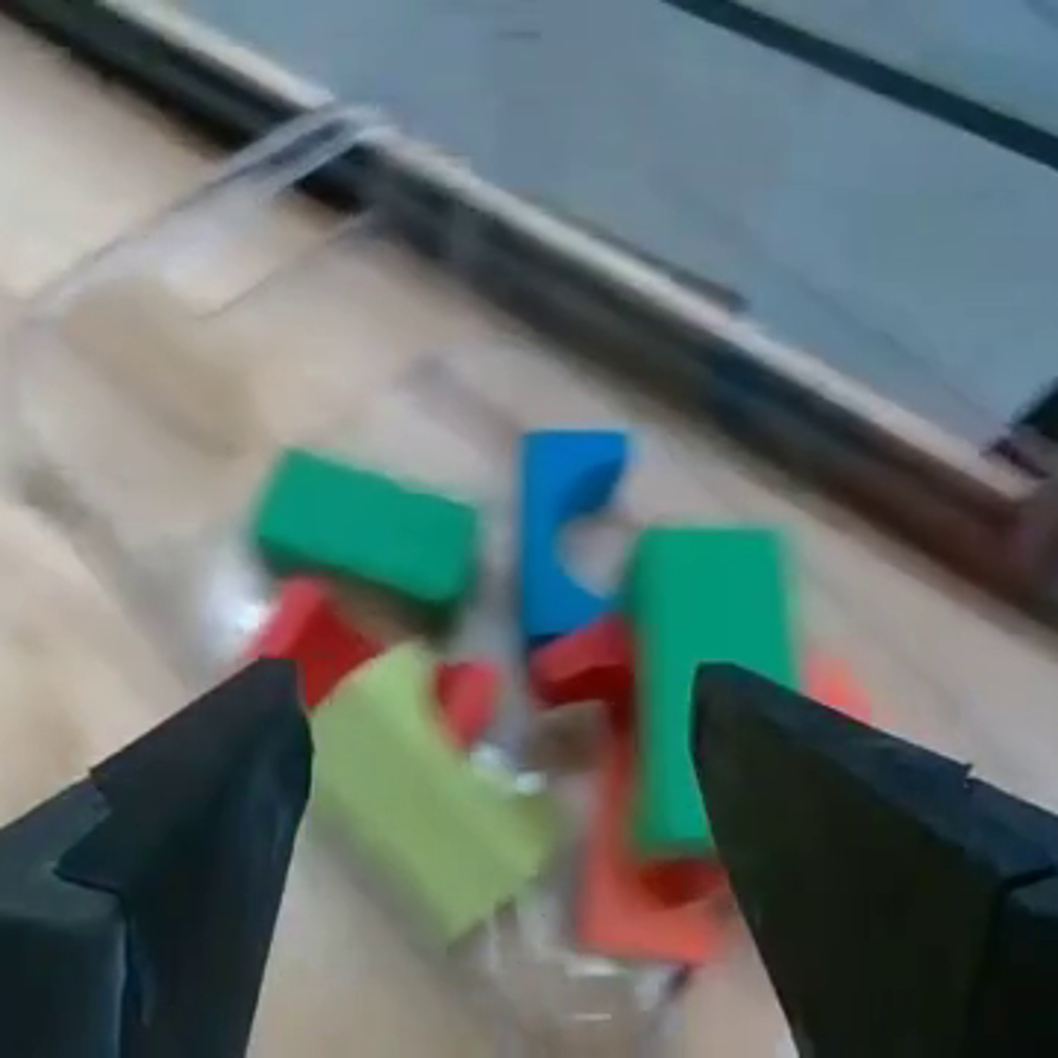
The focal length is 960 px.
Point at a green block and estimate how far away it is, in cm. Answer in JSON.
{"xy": [448, 833], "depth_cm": 21.9}
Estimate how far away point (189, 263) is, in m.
0.338
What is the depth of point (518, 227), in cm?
32.1
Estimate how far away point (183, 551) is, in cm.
29.0
